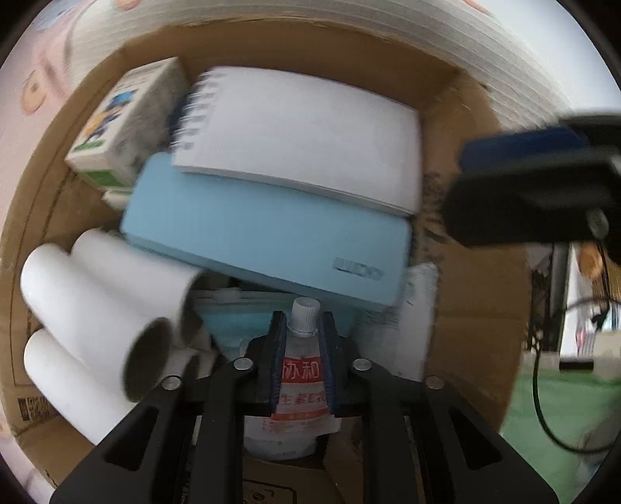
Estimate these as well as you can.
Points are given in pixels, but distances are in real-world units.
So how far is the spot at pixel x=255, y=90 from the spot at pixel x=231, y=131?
About 4 centimetres.
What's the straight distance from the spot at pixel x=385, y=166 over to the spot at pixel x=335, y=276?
About 7 centimetres.
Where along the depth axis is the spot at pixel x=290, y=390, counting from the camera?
About 10 centimetres.
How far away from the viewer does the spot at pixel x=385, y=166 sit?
About 13 centimetres.
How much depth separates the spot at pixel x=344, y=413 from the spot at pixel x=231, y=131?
About 5 centimetres.
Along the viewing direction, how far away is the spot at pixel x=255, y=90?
About 12 centimetres.
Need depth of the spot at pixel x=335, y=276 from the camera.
About 12 centimetres.
